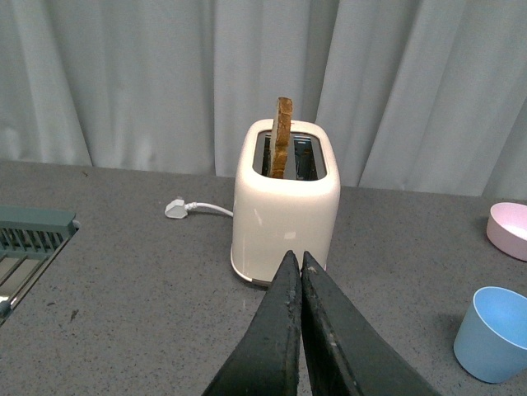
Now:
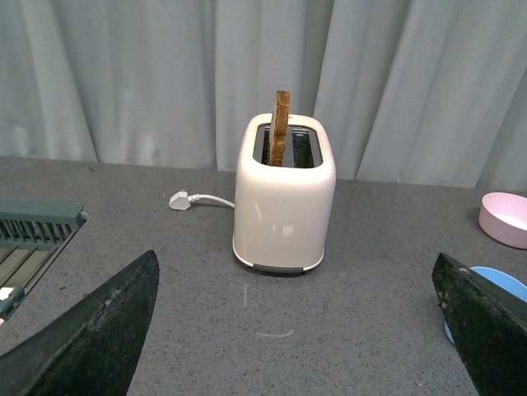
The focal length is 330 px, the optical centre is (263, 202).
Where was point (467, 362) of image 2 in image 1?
on the gripper
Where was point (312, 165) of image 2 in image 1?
[315, 176]
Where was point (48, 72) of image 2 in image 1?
[40, 73]
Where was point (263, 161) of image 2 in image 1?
[263, 170]
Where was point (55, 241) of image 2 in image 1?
[46, 249]
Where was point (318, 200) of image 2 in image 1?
[321, 214]
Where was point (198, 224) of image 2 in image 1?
[194, 234]
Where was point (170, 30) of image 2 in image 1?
[167, 30]
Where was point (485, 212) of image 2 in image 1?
[493, 223]
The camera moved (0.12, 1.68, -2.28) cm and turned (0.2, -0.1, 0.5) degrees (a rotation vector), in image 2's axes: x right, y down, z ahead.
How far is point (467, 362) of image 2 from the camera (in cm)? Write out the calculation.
In image 1: it moves with the camera, so can't triangulate
Estimated depth ≈ 8.4 cm
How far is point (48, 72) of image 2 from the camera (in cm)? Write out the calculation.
In image 1: (40, 73)
Lens distortion: small
With the camera's turn undone = (40, 73) rotated by (-0.2, 0.1, -0.5) degrees = (40, 76)
Disparity in x = 40 - 48 = -8 px, too small to triangulate
Estimated depth ≈ 61.6 cm
